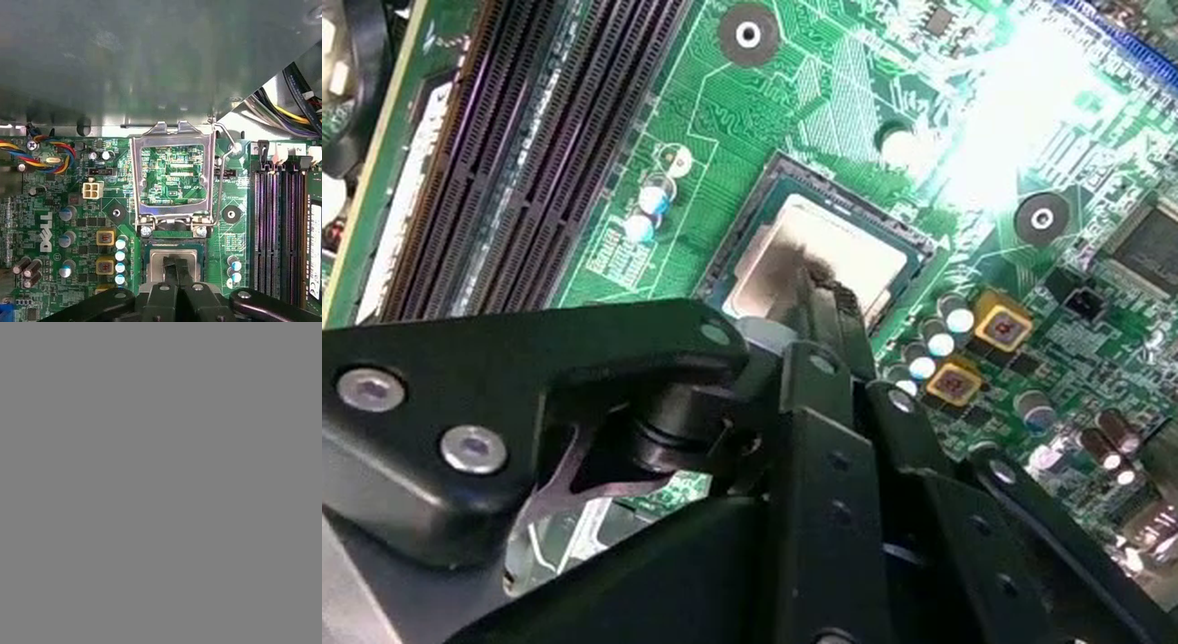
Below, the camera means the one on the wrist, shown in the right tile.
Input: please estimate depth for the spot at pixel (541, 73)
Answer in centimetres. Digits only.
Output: 14.5
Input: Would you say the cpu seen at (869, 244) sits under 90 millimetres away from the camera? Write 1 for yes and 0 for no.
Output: 0
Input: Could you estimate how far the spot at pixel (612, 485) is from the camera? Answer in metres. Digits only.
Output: 0.107
